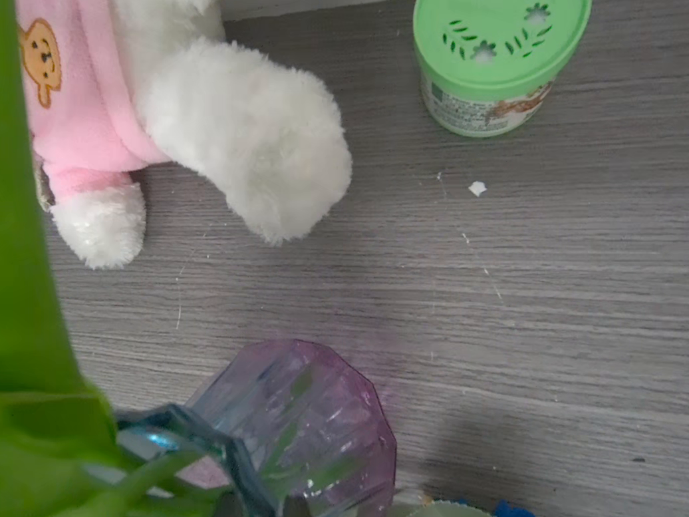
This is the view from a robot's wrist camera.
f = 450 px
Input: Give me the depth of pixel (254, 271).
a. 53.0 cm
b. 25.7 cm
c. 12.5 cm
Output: b
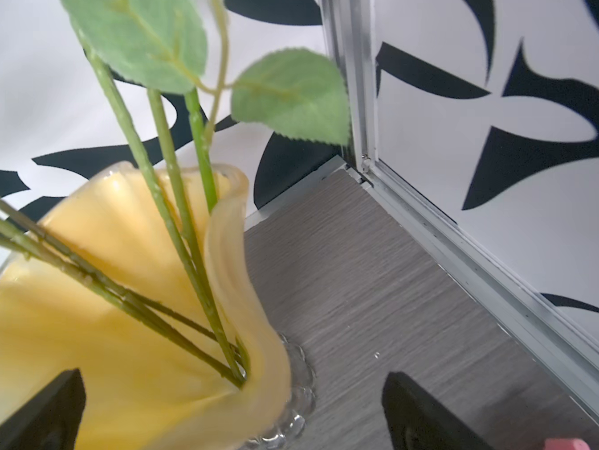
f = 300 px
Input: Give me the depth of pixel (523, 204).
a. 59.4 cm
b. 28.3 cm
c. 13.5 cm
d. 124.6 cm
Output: b
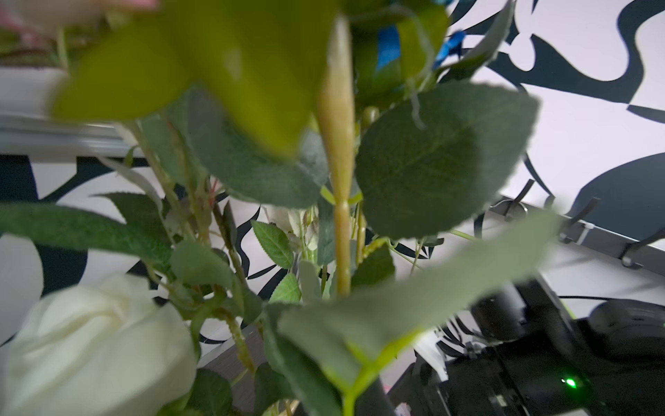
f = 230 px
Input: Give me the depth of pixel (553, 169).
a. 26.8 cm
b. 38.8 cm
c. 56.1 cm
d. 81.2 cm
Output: b
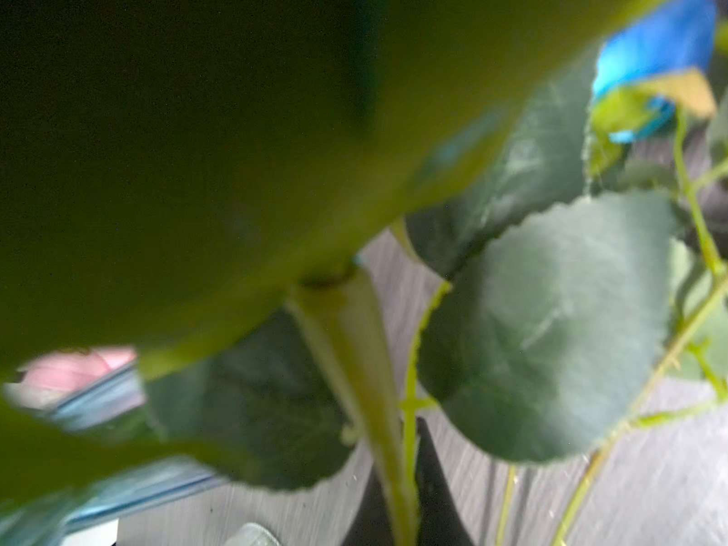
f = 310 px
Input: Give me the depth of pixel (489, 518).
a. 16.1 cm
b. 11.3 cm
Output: a
